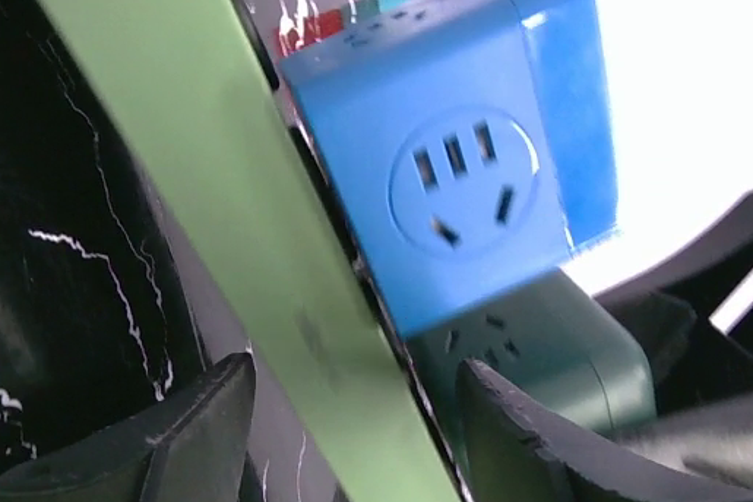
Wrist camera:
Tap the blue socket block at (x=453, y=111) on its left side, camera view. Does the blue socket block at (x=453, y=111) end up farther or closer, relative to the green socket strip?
Farther.
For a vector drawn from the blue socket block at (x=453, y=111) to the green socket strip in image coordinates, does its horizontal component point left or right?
Left.
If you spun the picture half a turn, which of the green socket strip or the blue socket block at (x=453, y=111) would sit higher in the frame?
The blue socket block.
